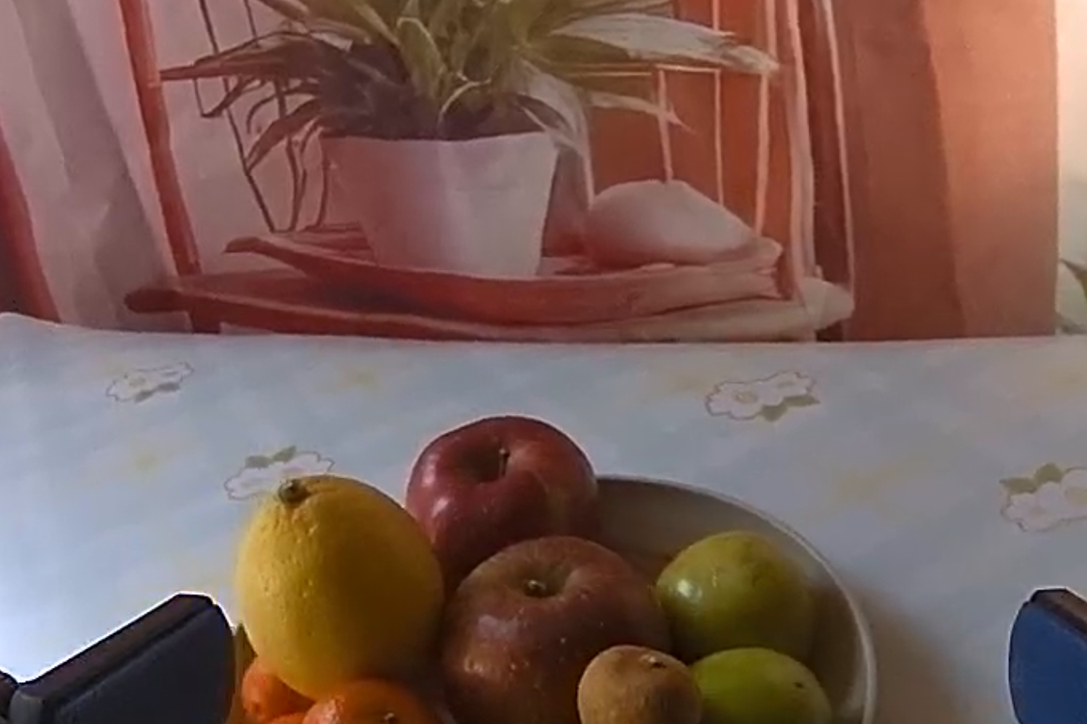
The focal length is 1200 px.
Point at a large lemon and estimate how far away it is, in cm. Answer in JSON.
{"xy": [334, 593], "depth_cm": 28.3}
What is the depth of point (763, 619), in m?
0.311
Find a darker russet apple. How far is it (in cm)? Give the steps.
Position in the image: (544, 635)
Endpoints: (440, 644), (670, 633)
Size in the image = √((670 - 440)² + (644 - 633)²) = 230 px
Physical size ≈ 5.9 cm
Depth = focal length × physical size / size in the image = 1200 × 5.9 / 230 = 30.8 cm
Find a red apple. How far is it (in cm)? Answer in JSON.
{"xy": [504, 467], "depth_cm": 35.5}
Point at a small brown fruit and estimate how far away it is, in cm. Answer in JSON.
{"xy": [637, 704], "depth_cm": 25.9}
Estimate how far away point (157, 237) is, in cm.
73.0
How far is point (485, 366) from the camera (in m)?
0.537
